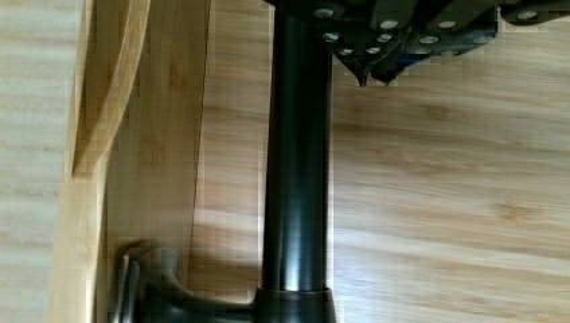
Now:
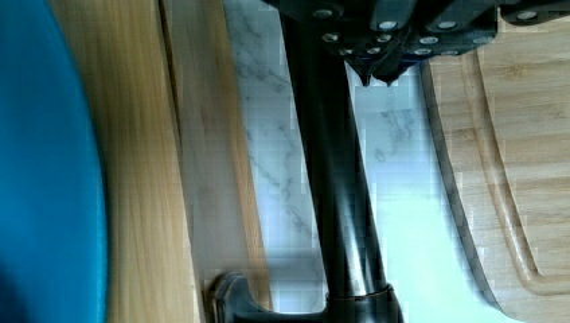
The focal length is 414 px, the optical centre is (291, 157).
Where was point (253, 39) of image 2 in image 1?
out of view
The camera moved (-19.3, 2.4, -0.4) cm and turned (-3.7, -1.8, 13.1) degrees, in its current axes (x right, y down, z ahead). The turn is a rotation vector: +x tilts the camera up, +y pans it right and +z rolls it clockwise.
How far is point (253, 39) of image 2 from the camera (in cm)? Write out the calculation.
Same point in image 1: out of view, so can't triangulate
Depth: about 28.6 cm
